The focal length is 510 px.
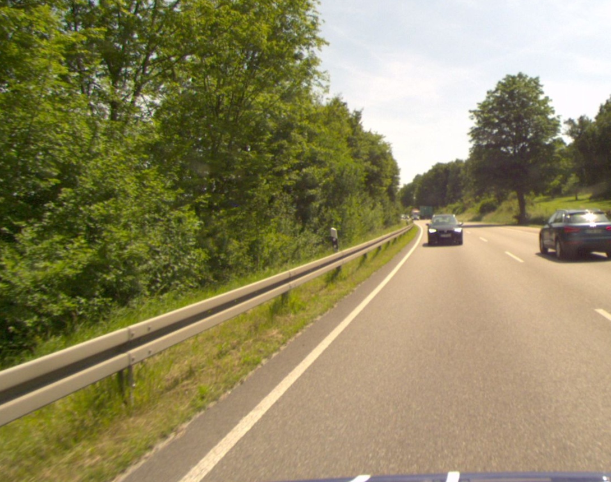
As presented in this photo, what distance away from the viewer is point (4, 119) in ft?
28.4

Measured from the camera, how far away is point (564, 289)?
9558 mm

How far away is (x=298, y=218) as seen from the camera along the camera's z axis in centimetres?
2347

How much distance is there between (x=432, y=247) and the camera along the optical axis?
2409 centimetres

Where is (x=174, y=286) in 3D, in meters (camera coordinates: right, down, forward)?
(-2.56, 0.96, 12.39)

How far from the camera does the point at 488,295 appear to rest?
31.9 ft

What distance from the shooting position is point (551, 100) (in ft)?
192

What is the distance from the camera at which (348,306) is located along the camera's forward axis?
9804 millimetres

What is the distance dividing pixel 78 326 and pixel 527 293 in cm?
741

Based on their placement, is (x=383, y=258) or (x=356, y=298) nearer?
(x=356, y=298)

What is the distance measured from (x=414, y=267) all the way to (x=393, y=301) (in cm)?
620

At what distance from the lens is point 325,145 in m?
27.0

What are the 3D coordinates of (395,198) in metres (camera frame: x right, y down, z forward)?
(11.52, -5.19, 62.60)

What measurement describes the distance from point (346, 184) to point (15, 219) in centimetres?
1866

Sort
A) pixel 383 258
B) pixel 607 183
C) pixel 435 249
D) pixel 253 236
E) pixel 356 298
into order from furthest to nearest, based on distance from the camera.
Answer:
pixel 607 183 > pixel 435 249 > pixel 383 258 > pixel 253 236 > pixel 356 298

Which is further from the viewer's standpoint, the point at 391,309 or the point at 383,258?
the point at 383,258

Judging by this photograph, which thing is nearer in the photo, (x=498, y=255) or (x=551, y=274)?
(x=551, y=274)

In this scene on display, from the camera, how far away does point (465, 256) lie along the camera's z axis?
1878 cm

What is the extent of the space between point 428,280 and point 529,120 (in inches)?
1998

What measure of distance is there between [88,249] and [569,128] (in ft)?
200

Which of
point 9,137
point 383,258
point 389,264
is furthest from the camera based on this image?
point 383,258

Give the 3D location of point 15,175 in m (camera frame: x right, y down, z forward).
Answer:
(-3.45, -0.86, 7.82)

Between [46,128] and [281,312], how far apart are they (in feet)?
14.1
